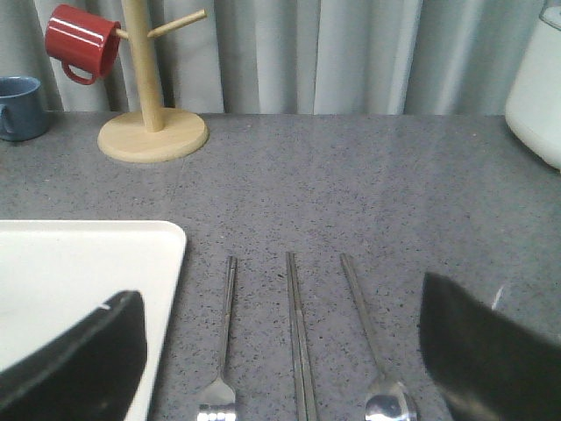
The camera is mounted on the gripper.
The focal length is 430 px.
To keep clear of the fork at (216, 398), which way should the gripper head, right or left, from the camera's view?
right
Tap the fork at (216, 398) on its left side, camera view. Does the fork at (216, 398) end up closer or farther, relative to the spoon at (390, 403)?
closer
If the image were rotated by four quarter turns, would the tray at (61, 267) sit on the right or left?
left
